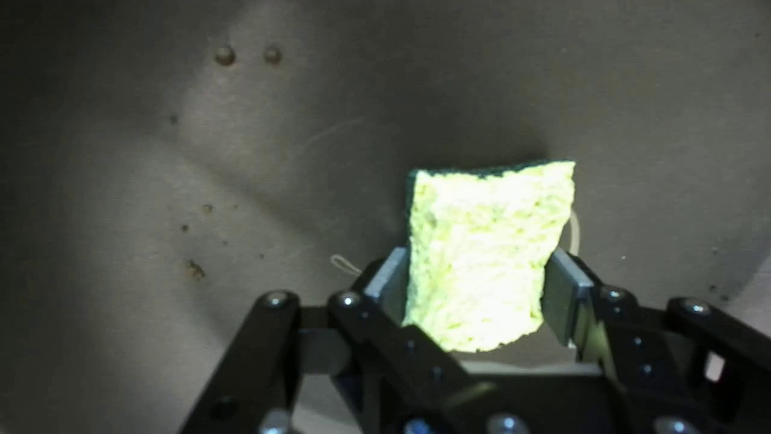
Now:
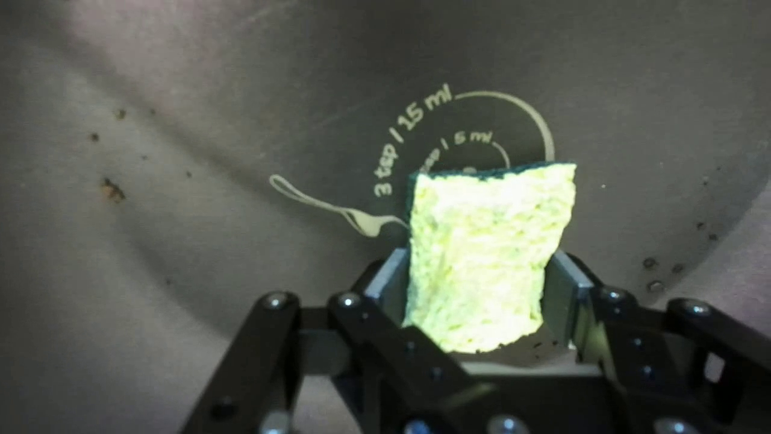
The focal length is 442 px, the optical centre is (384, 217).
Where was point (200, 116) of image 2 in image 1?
[273, 211]
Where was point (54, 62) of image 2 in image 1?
[160, 175]
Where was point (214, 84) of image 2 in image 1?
[286, 186]
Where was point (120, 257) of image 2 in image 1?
[196, 324]
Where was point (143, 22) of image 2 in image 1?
[234, 143]
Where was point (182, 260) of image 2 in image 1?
hidden
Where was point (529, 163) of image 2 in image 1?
moved
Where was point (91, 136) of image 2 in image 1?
[183, 229]
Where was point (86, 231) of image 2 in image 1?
[170, 304]
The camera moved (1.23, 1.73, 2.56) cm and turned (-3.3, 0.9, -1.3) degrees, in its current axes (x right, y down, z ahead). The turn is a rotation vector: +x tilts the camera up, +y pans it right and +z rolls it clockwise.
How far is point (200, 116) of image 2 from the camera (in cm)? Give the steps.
Same point in image 1: (273, 211)
Lens distortion: small
Corrected for the turn = (273, 211) rotated by (3.3, -0.9, 1.3) degrees = (266, 183)
Shift in y = 183 - 116 = 67 px
Pixels from centre = 183 - 217 = -34 px
Depth = (focal length * move down - pixels from centre * move ahead) / shift = (442 * 1.73 - (-34) * 2.56) / 67 = (764.66 - (-87.04)) / 67 = 851.7 / 67 = 12.7 cm
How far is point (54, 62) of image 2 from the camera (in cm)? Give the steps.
Same point in image 1: (160, 175)
Lens distortion: small
Corrected for the turn = (160, 175) rotated by (3.3, -0.9, 1.3) degrees = (151, 143)
Shift in x = 151 - 54 = 97 px
Pixels from centre = 151 - 384 = -233 px
Depth = (focal length * move right - pixels from centre * move ahead) / shift = (442 * 1.23 - (-233) * 2.56) / 97 = (543.66 - (-596.48)) / 97 = 1140.14 / 97 = 11.8 cm
